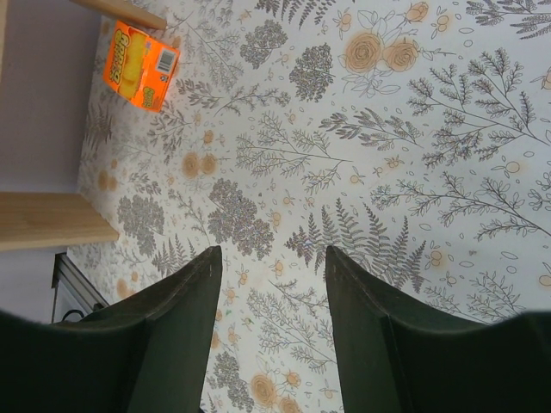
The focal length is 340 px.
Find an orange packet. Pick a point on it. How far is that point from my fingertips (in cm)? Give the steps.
Where the fingertips would meet: pixel (272, 253), depth ≈ 14.9 cm
Orange packet: pixel (140, 64), depth ≈ 51.4 cm
Forward = object depth − fingertip depth = 51.4 − 14.9 = 36.5 cm
Right of the fingertips ≈ -20.5 cm
Down from the fingertips ≈ -24.3 cm
Total distance = √(forward² + right² + down²) = √(36.5² + (-20.5)² + (-24.3)²) = 48.4 cm
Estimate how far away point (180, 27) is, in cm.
51.9
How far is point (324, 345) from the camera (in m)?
0.373
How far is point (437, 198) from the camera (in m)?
0.299
